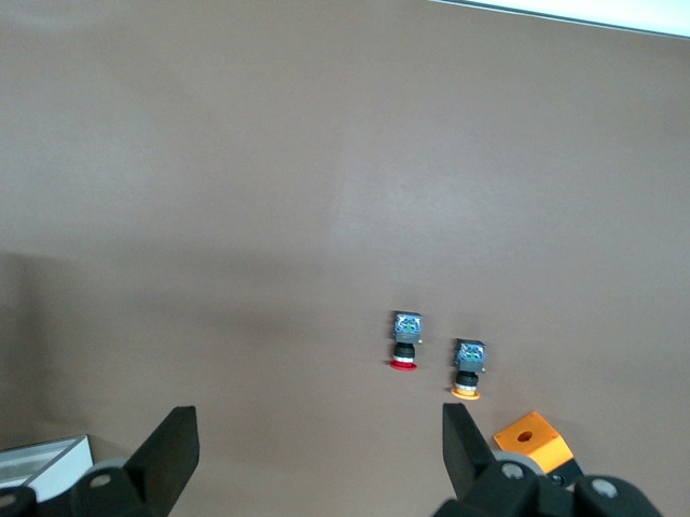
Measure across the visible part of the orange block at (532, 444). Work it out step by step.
Real size ≈ 7.6 cm
Endpoints: (518, 421), (549, 471)
Apparent size = √((549 − 518)² + (471 − 421)²) = 59 px
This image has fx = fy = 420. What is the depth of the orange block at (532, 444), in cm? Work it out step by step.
Depth = focal length × real size ÷ apparent size = 420 × 7.6 ÷ 59 = 54.1 cm
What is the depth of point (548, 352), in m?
0.59
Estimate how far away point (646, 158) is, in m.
0.57
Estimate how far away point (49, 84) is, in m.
0.56
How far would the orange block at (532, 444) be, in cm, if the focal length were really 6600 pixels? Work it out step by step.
Depth = focal length × real size ÷ apparent size = 6600 × 7.6 ÷ 59 = 850.2 cm
